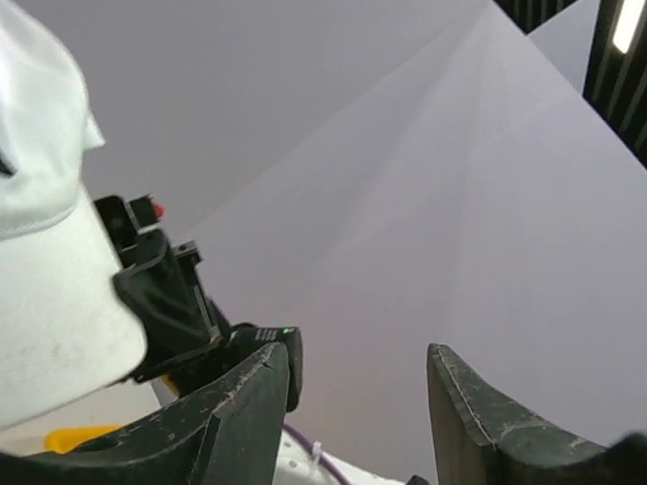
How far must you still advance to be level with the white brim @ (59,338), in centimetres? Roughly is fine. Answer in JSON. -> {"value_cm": 4}
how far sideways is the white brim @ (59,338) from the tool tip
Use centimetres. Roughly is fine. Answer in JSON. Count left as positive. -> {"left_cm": 13}
